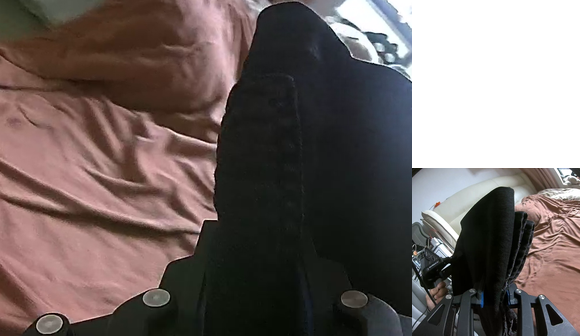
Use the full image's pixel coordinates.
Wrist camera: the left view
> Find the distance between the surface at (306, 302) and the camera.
Somewhere near 76 millimetres.
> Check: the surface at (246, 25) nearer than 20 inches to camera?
no
